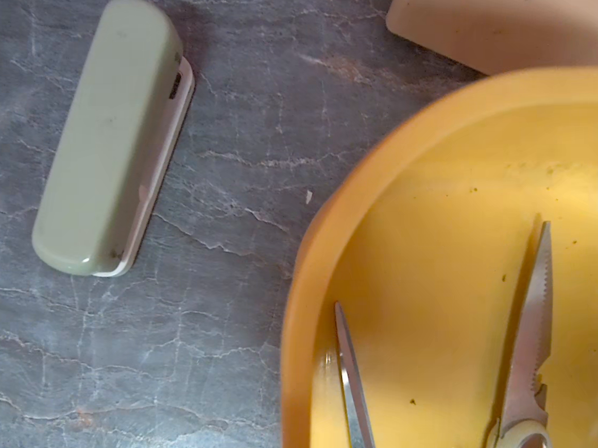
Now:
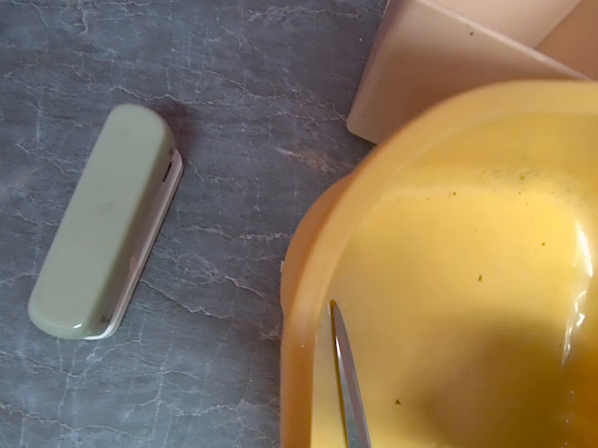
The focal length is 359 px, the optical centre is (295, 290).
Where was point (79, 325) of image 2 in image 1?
[88, 259]
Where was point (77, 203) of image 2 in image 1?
[74, 121]
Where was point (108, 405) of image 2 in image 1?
[127, 346]
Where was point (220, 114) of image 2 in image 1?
[236, 15]
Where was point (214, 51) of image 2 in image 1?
out of view
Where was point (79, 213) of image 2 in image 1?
[77, 133]
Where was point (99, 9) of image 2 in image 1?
out of view
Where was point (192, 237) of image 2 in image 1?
[207, 164]
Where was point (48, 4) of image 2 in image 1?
out of view
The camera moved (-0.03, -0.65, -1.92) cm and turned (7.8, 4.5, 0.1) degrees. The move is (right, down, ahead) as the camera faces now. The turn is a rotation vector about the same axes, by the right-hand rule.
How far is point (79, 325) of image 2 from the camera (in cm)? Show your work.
Same point in image 1: (88, 259)
Lens distortion: small
With the camera's turn undone = (88, 259) rotated by (-7.8, -4.5, -0.1) degrees = (49, 308)
Shift in x = 49 - 79 = -30 px
Pixels from centre = 49 - 295 = -246 px
Depth = (focal length × move right - pixels from centre × move ahead) / shift = (359 × (-0.03) - (-246) × (-1.92)) / (-30) = (-10.77 - 472.32) / (-30) = -483.09 / (-30) = 16.1 cm
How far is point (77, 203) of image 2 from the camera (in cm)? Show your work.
Same point in image 1: (74, 121)
Lens distortion: small, but non-square pixels can throw off triangulation
Depth ≈ 15.7 cm
